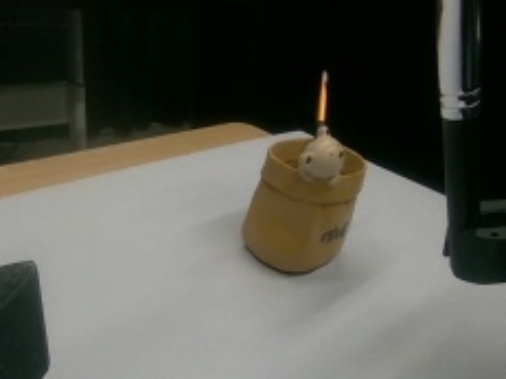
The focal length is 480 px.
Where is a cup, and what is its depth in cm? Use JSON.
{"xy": [303, 213], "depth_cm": 32.2}
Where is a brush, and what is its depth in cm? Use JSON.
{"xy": [458, 93], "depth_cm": 15.5}
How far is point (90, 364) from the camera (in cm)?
25.6
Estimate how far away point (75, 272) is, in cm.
32.1
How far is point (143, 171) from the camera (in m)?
0.466
